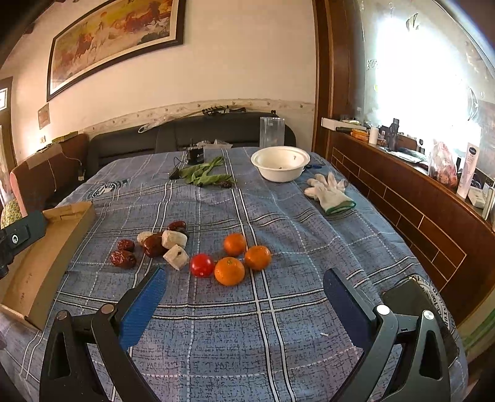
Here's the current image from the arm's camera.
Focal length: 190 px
Would the red date at x=122, y=258 get closer to the centre if the camera's view shifted left? Answer: yes
To set a block down between the red date at x=122, y=258 and the tomato at x=201, y=265 in the image, which side of the tomato at x=201, y=265 should it go on, right or left? Answer: left
